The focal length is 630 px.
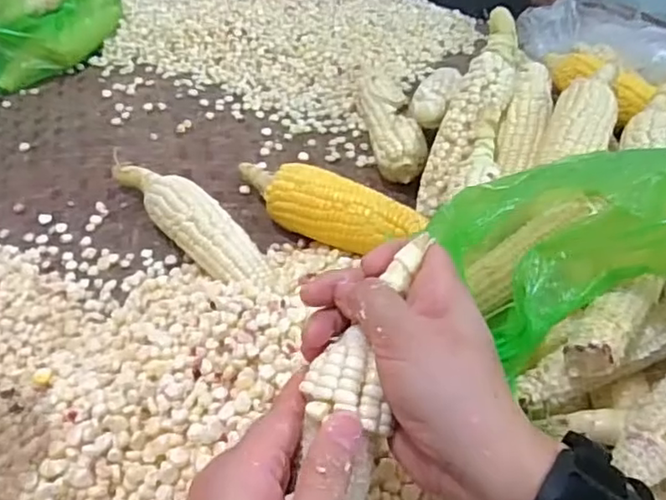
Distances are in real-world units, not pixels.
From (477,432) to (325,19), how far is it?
67.7 cm

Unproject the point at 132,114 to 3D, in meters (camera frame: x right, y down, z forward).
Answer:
(-0.222, -0.150, 0.707)

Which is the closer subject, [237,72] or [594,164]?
[594,164]

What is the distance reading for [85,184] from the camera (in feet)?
2.027

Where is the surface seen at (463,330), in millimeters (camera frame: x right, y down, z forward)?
(58, 35, 277)

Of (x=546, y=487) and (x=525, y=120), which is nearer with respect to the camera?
(x=546, y=487)

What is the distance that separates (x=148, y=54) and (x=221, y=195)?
298mm

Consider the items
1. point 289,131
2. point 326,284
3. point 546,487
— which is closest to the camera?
point 546,487

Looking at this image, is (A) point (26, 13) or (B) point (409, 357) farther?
(A) point (26, 13)

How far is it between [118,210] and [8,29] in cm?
34.5

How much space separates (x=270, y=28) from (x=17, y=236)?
399mm

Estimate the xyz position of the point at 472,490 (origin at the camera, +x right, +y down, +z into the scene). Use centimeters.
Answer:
(5.8, 9.9, 25.9)

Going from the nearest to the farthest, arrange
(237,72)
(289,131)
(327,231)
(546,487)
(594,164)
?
(546,487) < (594,164) < (327,231) < (289,131) < (237,72)

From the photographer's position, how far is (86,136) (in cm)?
68.1

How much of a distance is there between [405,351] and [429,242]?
0.076m

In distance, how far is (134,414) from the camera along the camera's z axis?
386 mm

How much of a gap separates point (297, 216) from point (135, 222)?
15.8 centimetres

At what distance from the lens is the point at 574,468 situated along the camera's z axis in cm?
25.0

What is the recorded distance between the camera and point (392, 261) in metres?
0.322

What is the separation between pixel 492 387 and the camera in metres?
0.262

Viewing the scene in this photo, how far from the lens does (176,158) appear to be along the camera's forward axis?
25.48 inches

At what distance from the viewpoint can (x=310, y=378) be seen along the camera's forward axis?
0.964 feet

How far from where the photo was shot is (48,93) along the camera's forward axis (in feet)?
2.551
